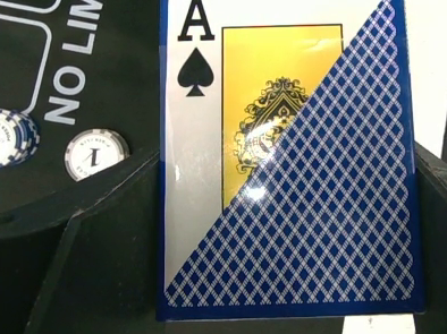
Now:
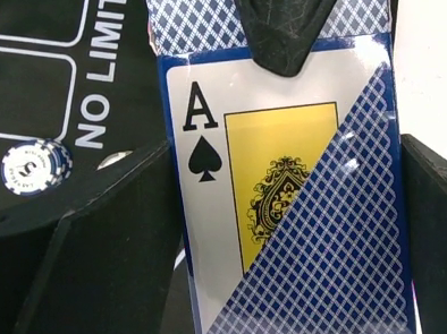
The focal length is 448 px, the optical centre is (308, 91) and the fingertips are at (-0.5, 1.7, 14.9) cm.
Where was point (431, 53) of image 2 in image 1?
[425, 49]
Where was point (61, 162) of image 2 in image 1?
[28, 136]
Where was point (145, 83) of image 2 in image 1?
[125, 57]
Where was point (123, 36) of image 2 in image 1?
[105, 7]
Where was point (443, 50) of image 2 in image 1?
[436, 47]
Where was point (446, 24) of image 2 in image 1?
[441, 21]
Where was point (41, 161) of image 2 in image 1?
[5, 133]
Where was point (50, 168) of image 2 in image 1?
[15, 141]
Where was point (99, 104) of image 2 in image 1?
[74, 77]
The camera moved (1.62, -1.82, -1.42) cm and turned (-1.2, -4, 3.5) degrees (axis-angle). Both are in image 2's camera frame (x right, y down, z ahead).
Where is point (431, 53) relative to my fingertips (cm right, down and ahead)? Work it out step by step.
In image 1: (425, 49)
Lens distortion: small
Corrected for the turn = (425, 49) rotated by (1.2, 4, -3.5) degrees = (456, 30)
Parallax in x = 456 - 431 = 25 px
Pixels from centre = 456 - 308 = 148 px
Depth = (focal length · move right - pixels from centre · move ahead) / parallax = (448 · 1.62 - 148 · (-1.42)) / 25 = (725.76 - (-210.16)) / 25 = 935.92 / 25 = 37.4 cm
Right of the camera = (x - centre x) · depth / focal length = (431 - 308) · 37.4 / 448 = 10.3 cm
Down from the camera = (y - centre y) · depth / focal length = (53 - 91) · 37.4 / 448 = -3.2 cm
Offset = (right, down, depth) - fingertips = (10.3, -3.2, 37.4) - (-0.5, 1.7, 14.9) = (10.8, -4.9, 22.5) cm
Between the fingers? no
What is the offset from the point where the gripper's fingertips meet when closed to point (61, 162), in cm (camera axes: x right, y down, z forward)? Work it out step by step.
In image 1: (28, 136)
Lens distortion: small
Corrected for the turn = (28, 136) rotated by (1.2, 4, -3.5) degrees = (73, 140)
Parallax in y = 140 - 162 = -22 px
Pixels from centre = 140 - 91 = 49 px
Depth = (focal length · move down - pixels from centre · move ahead) / parallax = (448 · (-1.82) - 49 · (-1.42)) / (-22) = (-815.36 - (-69.58)) / (-22) = -745.78 / (-22) = 33.9 cm
Right of the camera ≈ -18.9 cm
Down from the camera ≈ 5.5 cm
Offset = (right, down, depth) - fingertips = (-18.9, 5.5, 33.9) - (-0.5, 1.7, 14.9) = (-18.4, 3.8, 19.0) cm
Between the fingers? no
